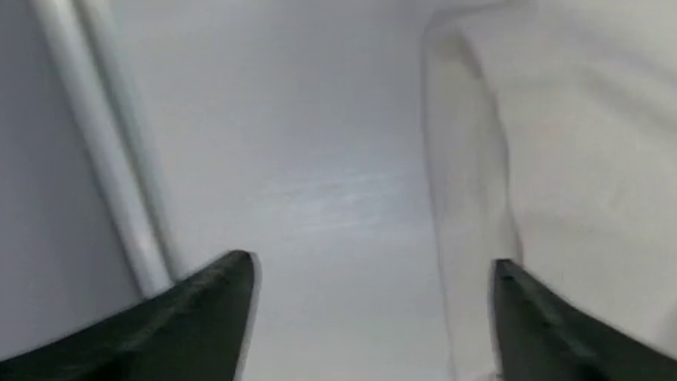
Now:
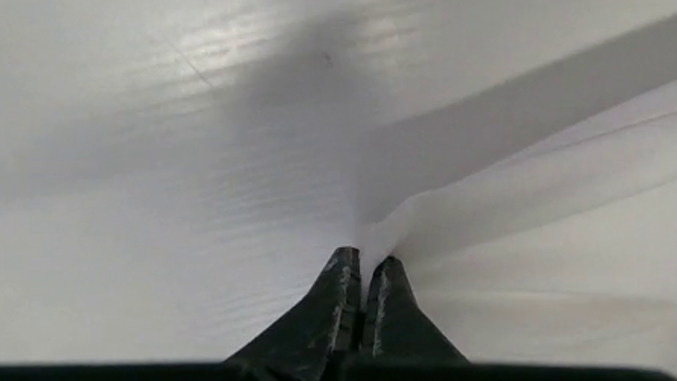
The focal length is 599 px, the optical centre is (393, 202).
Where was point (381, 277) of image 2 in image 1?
on the gripper
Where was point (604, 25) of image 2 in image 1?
out of view
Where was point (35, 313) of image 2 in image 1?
out of view
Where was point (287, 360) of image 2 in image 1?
on the gripper
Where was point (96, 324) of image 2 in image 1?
[214, 14]
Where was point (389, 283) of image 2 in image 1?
on the gripper
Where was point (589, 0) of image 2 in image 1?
out of view
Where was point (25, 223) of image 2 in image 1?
out of view
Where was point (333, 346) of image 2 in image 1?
on the gripper
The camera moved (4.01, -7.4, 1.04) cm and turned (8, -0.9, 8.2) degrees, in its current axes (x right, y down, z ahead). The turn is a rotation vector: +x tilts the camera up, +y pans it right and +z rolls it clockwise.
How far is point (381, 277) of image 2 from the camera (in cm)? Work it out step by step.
Match in image 1: it moves with the camera, so can't triangulate
Depth ≈ 12.4 cm
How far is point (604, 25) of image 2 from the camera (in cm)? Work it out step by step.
Match in image 1: out of view, so can't triangulate
Depth ≈ 20.8 cm
